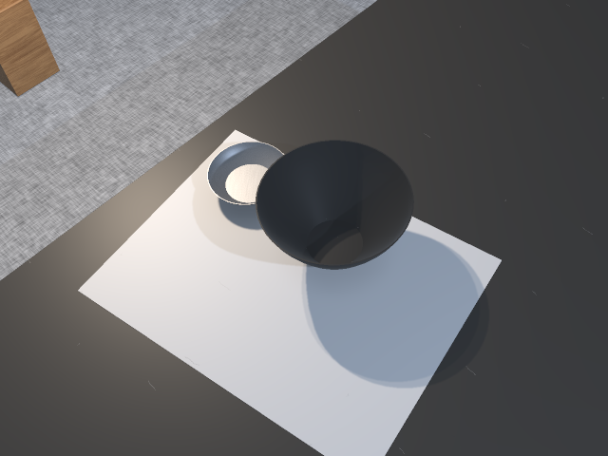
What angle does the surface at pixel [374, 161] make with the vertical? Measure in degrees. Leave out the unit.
24
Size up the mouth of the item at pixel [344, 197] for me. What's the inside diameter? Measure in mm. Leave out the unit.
184
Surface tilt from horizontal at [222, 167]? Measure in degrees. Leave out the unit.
46
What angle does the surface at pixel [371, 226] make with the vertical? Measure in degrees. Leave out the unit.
34
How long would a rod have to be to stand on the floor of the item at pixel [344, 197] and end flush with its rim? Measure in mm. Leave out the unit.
94
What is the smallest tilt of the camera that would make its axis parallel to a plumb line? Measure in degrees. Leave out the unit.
35
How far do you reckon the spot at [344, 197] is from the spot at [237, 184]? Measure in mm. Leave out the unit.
157
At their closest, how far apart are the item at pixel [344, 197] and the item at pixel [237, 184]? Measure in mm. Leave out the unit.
38
